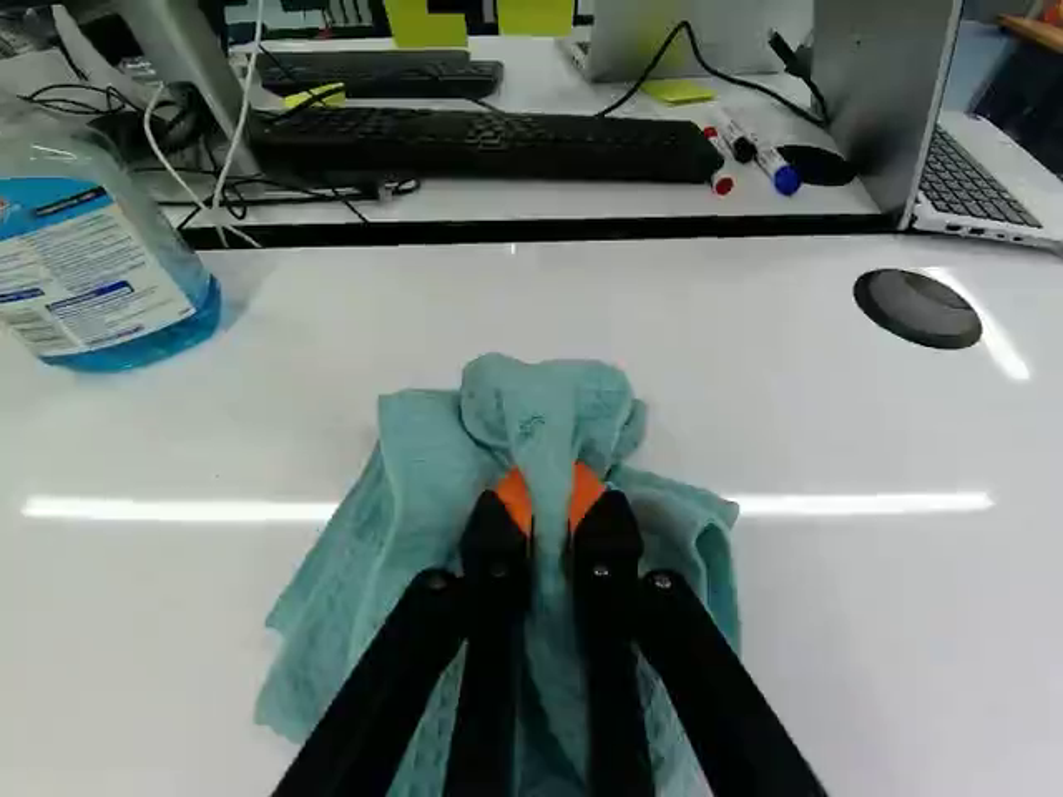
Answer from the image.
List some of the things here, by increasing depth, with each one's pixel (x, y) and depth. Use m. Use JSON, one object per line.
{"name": "silver laptop", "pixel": [881, 70], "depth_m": 0.324}
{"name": "yellow sticky note", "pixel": [411, 22], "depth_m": 0.362}
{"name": "black keyboard", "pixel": [392, 141], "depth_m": 0.364}
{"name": "red marker", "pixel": [723, 183], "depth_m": 0.368}
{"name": "black keyboard", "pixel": [952, 181], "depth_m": 0.370}
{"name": "blue marker", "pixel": [783, 176], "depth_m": 0.372}
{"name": "yellow sticky note", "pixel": [338, 98], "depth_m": 0.481}
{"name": "silver laptop", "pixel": [623, 37], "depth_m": 0.500}
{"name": "black keyboard", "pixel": [362, 73], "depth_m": 0.510}
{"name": "yellow sticky note", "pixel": [670, 90], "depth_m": 0.519}

